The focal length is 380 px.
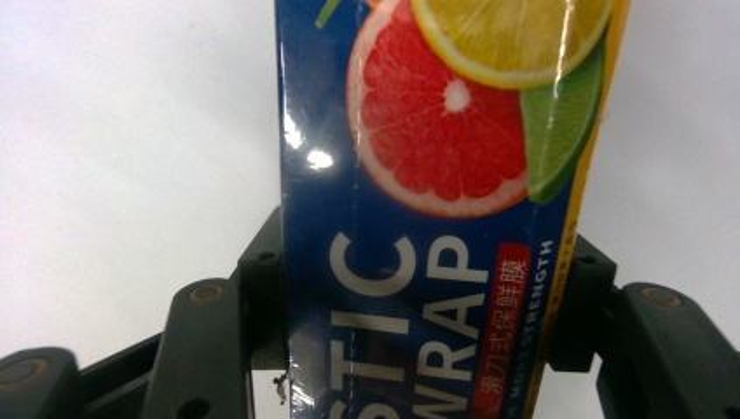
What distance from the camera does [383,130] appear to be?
0.060m

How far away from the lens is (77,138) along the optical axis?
0.380ft

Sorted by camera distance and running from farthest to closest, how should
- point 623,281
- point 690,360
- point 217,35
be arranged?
point 623,281 → point 217,35 → point 690,360

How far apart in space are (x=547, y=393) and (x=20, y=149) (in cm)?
20.2

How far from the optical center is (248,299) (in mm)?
77

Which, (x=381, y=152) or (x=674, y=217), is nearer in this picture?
(x=381, y=152)

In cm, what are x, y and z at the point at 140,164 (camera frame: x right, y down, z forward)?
(-7.2, -1.4, 11.8)

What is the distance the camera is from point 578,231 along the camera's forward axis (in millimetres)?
124

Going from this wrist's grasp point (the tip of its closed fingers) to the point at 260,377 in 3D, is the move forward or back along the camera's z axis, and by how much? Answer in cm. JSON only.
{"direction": "forward", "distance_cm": 2.1}

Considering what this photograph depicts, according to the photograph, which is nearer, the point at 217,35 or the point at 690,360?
the point at 690,360

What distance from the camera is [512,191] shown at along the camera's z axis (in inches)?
2.41

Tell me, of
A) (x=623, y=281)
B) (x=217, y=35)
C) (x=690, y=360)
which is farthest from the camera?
(x=623, y=281)

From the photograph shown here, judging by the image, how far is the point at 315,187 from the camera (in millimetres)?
65

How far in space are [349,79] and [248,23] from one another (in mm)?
63

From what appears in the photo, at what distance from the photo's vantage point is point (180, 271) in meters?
0.131

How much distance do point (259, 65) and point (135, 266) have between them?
82 mm

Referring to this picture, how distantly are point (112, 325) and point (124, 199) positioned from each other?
5.1cm

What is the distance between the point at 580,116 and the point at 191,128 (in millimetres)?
104

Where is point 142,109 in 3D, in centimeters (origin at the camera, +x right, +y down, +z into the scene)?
(-6.8, -3.0, 11.3)

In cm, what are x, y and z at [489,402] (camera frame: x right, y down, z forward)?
(2.4, 3.8, 7.5)

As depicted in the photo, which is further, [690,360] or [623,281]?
[623,281]

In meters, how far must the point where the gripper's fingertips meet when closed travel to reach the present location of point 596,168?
0.064

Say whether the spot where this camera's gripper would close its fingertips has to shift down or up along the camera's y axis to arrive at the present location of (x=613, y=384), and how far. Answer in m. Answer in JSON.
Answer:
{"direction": "down", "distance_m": 0.026}

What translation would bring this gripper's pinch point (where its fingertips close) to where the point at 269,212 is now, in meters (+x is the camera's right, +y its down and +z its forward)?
(-0.041, -0.006, 0.011)

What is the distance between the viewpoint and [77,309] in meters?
0.137

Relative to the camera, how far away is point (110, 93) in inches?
4.38

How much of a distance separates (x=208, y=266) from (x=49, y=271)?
57 millimetres
